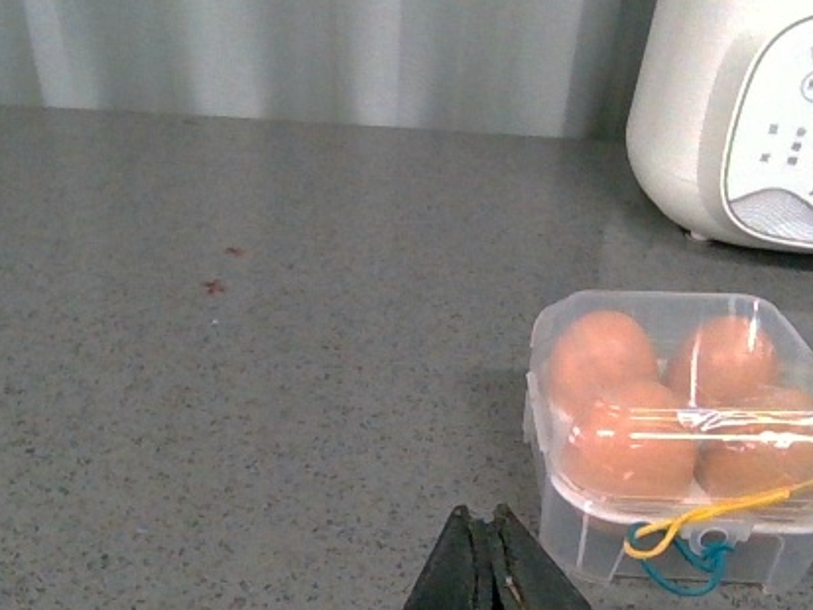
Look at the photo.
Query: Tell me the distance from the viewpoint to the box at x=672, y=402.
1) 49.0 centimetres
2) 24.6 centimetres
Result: 2
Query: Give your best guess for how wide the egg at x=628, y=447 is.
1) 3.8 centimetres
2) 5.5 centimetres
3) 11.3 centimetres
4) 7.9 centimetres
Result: 1
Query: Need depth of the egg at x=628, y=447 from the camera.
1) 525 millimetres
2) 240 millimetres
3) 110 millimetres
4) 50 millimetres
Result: 2
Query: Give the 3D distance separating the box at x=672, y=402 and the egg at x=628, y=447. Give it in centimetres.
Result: 2.2 centimetres
